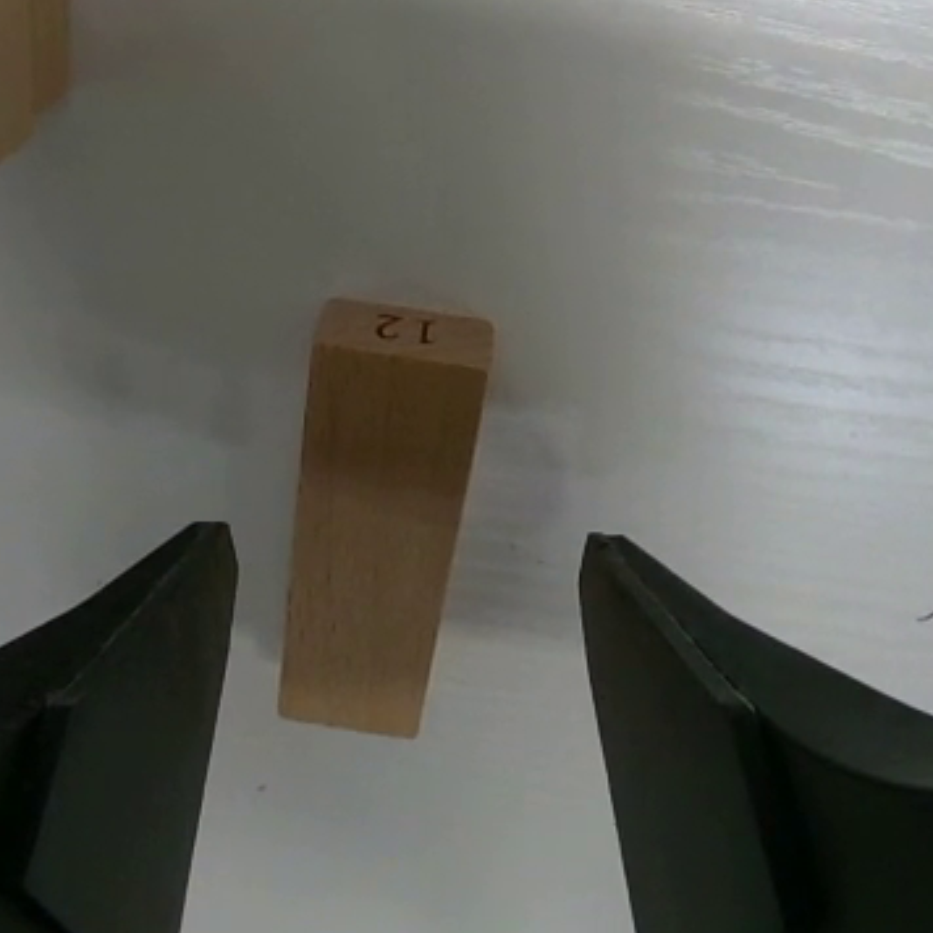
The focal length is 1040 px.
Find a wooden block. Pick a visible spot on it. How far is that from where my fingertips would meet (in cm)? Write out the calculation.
Where the fingertips would meet: pixel (398, 558), depth ≈ 14.9 cm
Wooden block: pixel (394, 402), depth ≈ 13.8 cm
Ahead = object depth - fingertip depth = 13.8 - 14.9 = -1.1 cm
Right of the fingertips ≈ 0.0 cm
Down from the fingertips ≈ -2.2 cm
Total distance = √(ahead² + right² + down²) = √((-1.1)² + 0.0² + (-2.2)²) = 2.5 cm
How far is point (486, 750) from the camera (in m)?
0.196
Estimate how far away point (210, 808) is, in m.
0.211
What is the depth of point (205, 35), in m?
0.132
